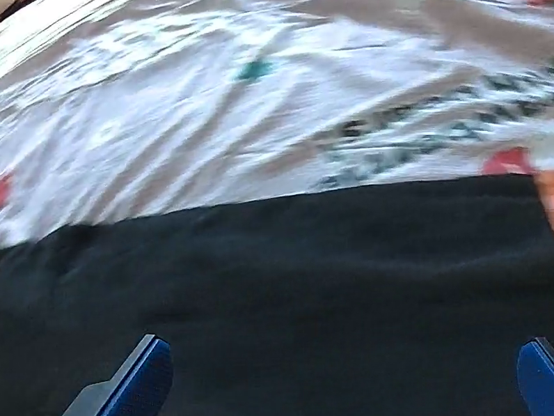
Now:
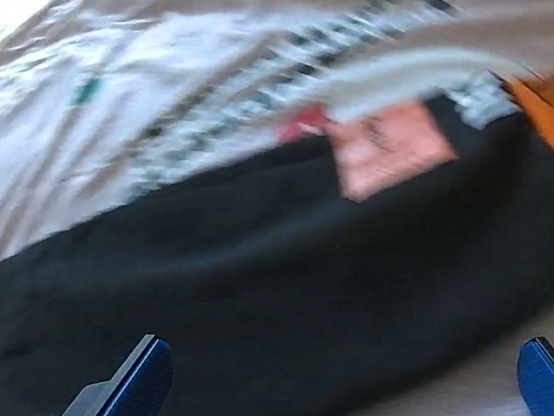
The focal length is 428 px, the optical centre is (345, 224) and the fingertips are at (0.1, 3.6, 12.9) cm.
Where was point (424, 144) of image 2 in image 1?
out of view
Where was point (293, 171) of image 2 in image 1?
[507, 203]
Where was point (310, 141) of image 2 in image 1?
[517, 179]
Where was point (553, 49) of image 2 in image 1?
out of view
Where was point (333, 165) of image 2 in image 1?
[540, 205]
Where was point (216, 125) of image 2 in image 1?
[423, 142]
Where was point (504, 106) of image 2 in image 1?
out of view
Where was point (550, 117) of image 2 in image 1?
out of view
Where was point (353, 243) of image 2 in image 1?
out of view
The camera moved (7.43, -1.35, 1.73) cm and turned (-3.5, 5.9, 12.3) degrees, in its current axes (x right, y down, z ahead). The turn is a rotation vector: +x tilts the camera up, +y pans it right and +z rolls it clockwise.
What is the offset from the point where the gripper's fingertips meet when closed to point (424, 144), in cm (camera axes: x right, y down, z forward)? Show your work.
In image 1: out of view, so can't triangulate
Estimated depth ≈ 17.3 cm
Right of the camera = (x − centre x) × depth ÷ focal length = (424 − 345) × 17.3 ÷ 428 = 3.2 cm
Down from the camera = (y − centre y) × depth ÷ focal length = (144 − 224) × 17.3 ÷ 428 = -3.2 cm
From the fingertips = (right, down, depth) − fingertips = (3.2, -3.2, 17.3) − (0.1, 3.6, 12.9) = (3.1, -6.8, 4.4) cm
Between the fingers? no
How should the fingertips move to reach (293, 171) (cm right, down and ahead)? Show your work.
In image 1: (507, 203)
Lens distortion: small
With the camera's turn undone = (507, 203) rotated by (3.5, -5.9, -12.3) degrees = (449, 149)
Parallax in x = 449 − 293 = 156 px
Pixels from centre = 449 − 345 = 104 px
Depth = (focal length × move right − pixels from centre × move ahead) ÷ parallax = (428 × 7.43 − 104 × 1.73) ÷ 156 = (3180.04 − 179.92) ÷ 156 = 3000.12 ÷ 156 = 19.2 cm
Right of the camera = (x − centre x) × depth ÷ focal length = (293 − 345) × 19.2 ÷ 428 = -2.3 cm
Down from the camera = (y − centre y) × depth ÷ focal length = (171 − 224) × 19.2 ÷ 428 = -2.4 cm
From the fingertips = (right, down, depth) − fingertips = (-2.3, -2.4, 19.2) − (0.1, 3.6, 12.9) = (-2.4, -6.0, 6.3) cm
Between the fingers? no
